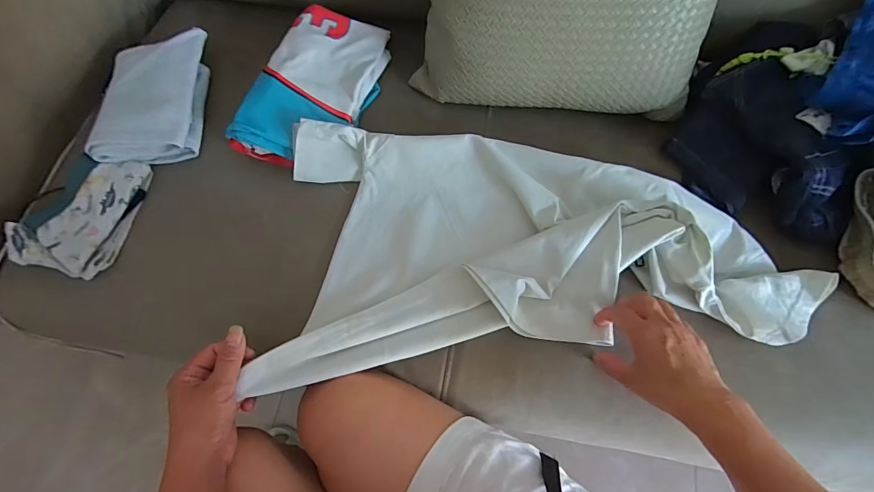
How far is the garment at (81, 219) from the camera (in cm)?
52.4
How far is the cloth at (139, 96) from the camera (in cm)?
57.6
